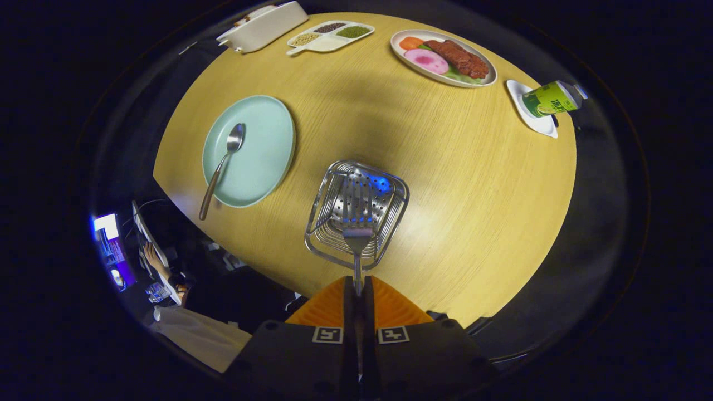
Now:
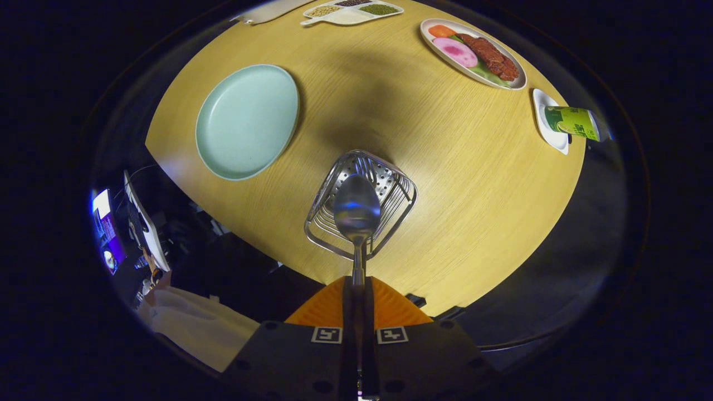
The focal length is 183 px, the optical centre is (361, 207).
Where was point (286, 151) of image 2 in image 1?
[287, 177]
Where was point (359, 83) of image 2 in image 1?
[346, 107]
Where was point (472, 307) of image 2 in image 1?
[498, 316]
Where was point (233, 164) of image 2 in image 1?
[239, 192]
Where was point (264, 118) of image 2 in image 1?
[264, 148]
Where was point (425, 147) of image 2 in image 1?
[417, 157]
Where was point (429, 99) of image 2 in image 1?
[412, 111]
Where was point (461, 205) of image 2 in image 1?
[465, 209]
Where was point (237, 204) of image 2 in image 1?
[244, 231]
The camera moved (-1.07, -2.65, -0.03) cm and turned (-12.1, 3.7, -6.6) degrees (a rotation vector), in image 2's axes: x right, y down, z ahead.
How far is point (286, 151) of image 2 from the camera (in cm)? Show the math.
Same point in image 1: (287, 177)
Lens distortion: too large to triangulate
Estimated depth ≈ 22.6 cm
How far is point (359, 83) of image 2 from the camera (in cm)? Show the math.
Same point in image 1: (346, 107)
Lens distortion: too large to triangulate
Estimated depth ≈ 18.5 cm
